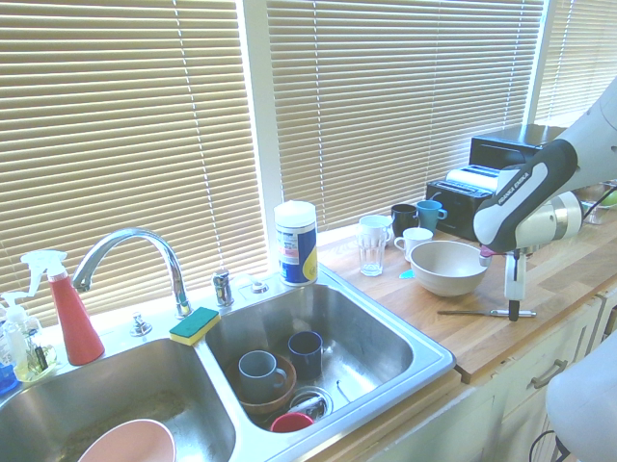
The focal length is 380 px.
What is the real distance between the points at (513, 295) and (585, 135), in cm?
36.6
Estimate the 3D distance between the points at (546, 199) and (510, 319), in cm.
38.6
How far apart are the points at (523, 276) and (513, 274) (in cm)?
1.9
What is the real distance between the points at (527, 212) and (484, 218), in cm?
8.6
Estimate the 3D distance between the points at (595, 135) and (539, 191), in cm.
9.8
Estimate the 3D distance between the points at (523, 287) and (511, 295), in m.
0.03
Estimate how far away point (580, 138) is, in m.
0.49
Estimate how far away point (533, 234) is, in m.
0.65
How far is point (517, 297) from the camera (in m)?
0.75
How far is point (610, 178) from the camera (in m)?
0.50
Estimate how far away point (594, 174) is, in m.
0.50
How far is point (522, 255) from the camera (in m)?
0.77
